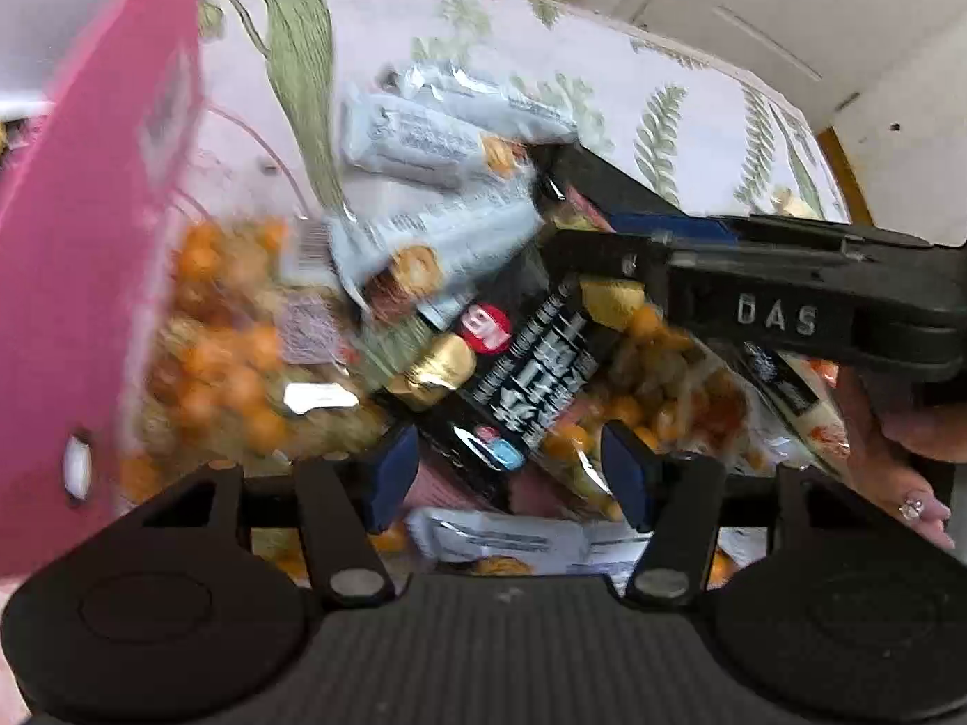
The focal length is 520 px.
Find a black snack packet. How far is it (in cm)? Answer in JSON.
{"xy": [508, 366], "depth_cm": 17.3}
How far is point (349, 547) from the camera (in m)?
0.07
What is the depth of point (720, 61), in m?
0.42
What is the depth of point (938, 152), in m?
1.03
